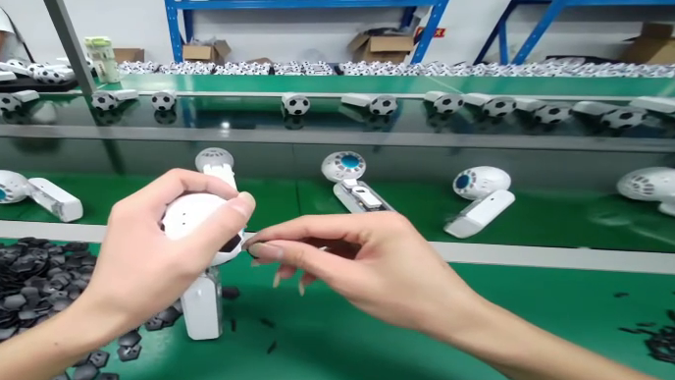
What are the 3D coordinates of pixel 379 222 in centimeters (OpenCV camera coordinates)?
(2.1, 2.4, 18.2)

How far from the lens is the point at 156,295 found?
0.129 meters

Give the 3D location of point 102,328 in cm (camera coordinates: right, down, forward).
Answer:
(-11.6, 9.4, 11.9)

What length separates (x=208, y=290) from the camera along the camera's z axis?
0.193 metres

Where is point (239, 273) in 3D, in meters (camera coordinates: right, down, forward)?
(-0.099, 0.118, 0.304)

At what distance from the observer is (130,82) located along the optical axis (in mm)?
3618

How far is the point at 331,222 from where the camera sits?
0.186 meters

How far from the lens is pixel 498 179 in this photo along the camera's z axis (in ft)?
1.760

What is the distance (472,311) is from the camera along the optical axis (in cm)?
17.4

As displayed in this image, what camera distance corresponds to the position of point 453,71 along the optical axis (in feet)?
8.453

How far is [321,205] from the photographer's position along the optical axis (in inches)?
21.74

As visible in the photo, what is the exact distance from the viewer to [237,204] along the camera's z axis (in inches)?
6.54
